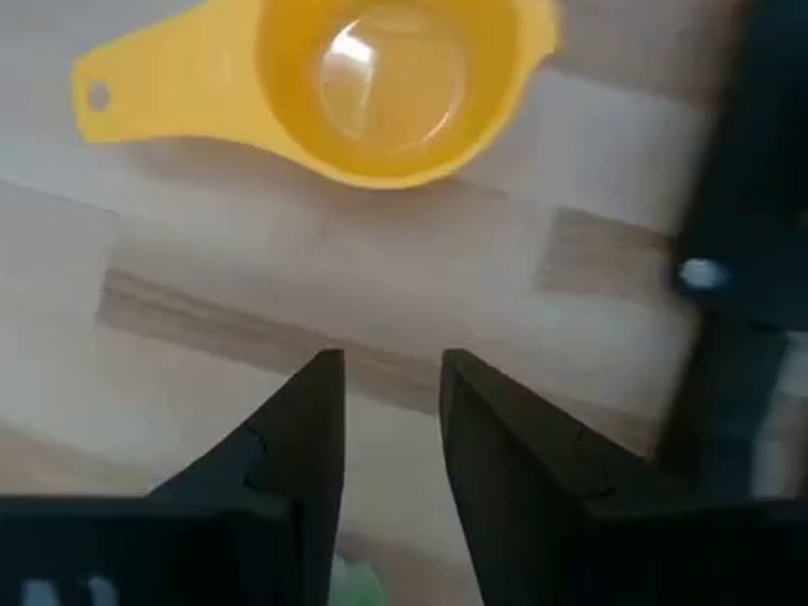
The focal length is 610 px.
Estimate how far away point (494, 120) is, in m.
0.166
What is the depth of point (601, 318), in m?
0.223
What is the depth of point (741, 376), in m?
0.197
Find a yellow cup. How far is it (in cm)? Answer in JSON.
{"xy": [356, 60], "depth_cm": 21.6}
